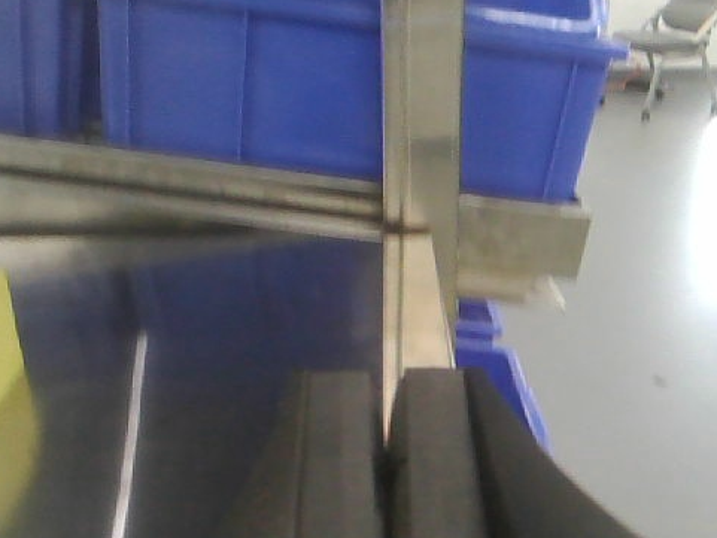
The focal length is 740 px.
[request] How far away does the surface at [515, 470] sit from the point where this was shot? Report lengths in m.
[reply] Roughly 0.091 metres.
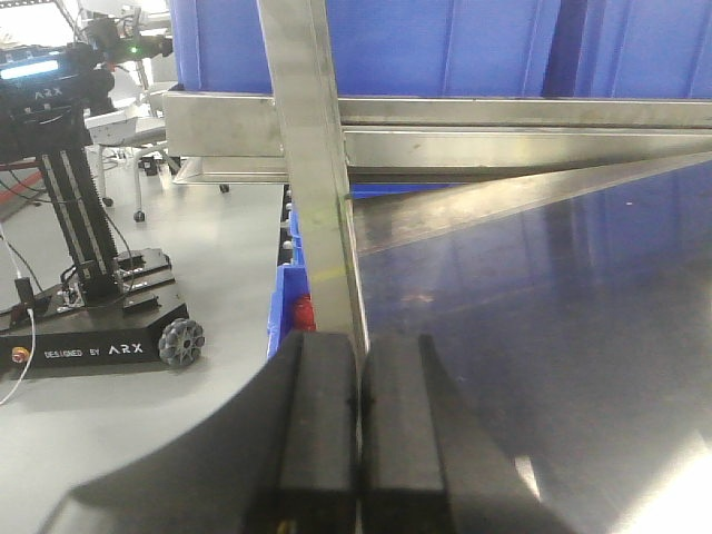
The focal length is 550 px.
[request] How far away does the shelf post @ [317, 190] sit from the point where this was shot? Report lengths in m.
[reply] Roughly 0.570 metres.
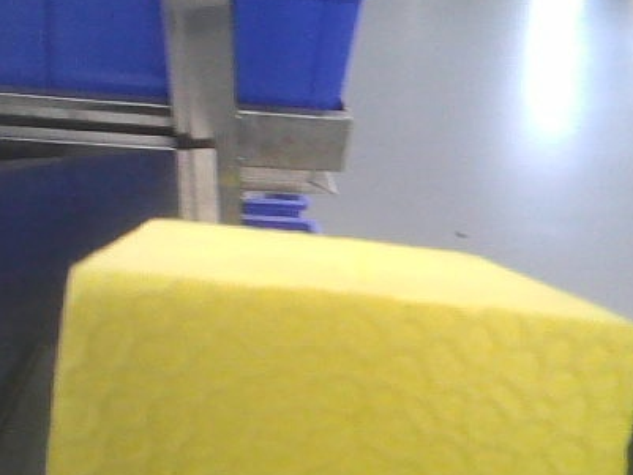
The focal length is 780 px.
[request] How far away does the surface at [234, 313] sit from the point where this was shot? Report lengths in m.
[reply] Roughly 0.076 metres.
